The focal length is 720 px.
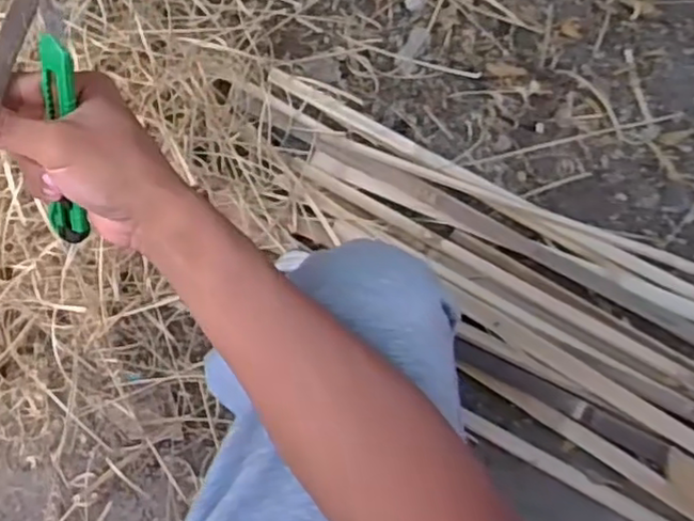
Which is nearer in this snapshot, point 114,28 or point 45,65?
point 45,65

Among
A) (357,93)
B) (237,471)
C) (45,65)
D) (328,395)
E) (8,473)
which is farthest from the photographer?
(357,93)

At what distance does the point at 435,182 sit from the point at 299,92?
8.69 inches

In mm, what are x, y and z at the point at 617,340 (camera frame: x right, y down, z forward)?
(312, 91, 990)

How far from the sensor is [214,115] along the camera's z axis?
36.32 inches

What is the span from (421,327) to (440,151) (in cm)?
61.9

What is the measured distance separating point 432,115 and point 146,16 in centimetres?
42.5

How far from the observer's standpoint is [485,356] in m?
0.954

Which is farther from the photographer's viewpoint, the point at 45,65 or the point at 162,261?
the point at 162,261

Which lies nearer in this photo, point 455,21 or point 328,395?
point 328,395

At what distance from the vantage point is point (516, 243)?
1012 millimetres

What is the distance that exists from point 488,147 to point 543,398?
0.339m

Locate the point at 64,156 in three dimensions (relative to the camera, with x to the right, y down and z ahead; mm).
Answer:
(-146, -54, 347)

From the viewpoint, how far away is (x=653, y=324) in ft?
3.307

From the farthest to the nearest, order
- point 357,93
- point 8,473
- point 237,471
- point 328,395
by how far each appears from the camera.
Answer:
point 357,93 > point 8,473 > point 237,471 > point 328,395

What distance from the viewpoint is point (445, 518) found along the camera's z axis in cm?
38.4

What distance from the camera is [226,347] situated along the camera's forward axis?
40.6 cm

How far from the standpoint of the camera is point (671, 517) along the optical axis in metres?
0.948

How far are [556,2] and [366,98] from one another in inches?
13.14

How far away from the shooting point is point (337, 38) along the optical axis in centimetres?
104.8

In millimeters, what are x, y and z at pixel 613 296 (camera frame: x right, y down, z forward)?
(316, 39, 1013)

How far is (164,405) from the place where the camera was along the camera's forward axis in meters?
0.862

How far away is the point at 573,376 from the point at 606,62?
1.550ft
